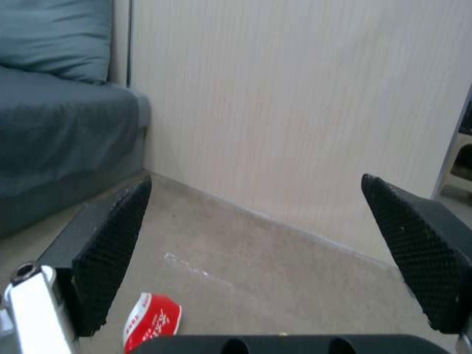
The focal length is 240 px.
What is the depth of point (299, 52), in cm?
87.6
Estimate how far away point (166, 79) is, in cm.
106.1
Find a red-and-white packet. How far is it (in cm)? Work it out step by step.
Position in the image: (152, 320)
Edges: (126, 320), (177, 331)
Size in pixels = √((177 − 126)² + (331 − 320)²) = 52 px
Real size ≈ 11.0 cm
Depth = focal length × real size ÷ size in pixels = 240 × 11.0 ÷ 52 = 50.8 cm
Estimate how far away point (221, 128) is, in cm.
103.9
